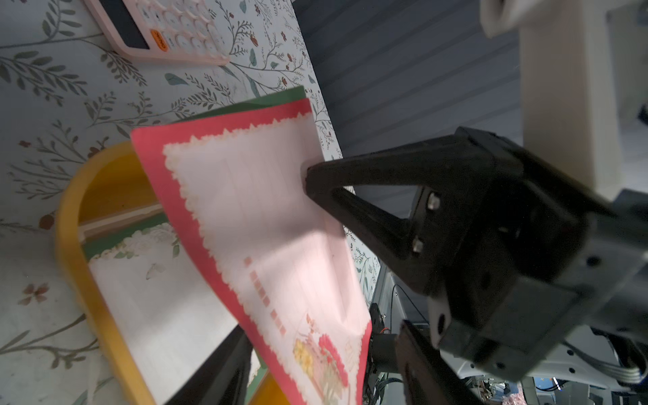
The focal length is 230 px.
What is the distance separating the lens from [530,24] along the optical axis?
80 millimetres

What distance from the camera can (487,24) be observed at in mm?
83

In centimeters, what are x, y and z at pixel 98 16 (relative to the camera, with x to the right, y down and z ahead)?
(-16.3, -12.6, 16.5)

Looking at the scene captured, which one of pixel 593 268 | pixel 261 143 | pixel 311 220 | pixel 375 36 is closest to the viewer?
pixel 593 268

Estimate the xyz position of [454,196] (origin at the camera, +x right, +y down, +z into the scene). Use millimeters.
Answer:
(50, -2, 87)

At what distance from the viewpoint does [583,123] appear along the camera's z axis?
2.65 inches

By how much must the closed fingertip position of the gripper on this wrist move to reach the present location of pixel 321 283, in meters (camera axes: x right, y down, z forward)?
(-0.001, -0.008, 0.032)

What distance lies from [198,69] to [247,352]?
27.3 centimetres

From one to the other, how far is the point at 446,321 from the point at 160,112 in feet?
0.839

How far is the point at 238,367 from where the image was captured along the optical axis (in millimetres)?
80

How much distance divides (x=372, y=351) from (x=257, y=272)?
44.0 cm

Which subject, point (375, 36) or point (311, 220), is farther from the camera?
point (375, 36)

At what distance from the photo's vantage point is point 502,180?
8.1 cm

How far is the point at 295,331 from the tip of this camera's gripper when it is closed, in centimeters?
1.9

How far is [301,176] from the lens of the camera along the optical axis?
11.4cm

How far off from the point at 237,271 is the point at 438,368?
0.073m

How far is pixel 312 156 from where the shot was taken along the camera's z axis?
0.386ft

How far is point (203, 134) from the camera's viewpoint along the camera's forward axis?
0.261 ft

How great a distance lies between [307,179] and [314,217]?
0.066ft

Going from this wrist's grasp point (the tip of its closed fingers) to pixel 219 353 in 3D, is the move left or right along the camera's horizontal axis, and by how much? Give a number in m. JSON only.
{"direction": "left", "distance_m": 0.034}

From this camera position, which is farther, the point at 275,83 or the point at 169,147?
the point at 275,83

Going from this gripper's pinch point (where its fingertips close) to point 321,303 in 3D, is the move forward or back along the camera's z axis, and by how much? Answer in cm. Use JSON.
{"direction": "forward", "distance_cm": 3.0}

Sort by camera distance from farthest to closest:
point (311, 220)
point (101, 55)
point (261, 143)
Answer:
point (101, 55), point (311, 220), point (261, 143)

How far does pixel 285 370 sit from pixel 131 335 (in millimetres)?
112

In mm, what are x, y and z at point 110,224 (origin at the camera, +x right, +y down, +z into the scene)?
(-141, 14, 151)

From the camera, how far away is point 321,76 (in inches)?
24.31

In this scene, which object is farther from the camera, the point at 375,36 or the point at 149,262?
the point at 375,36
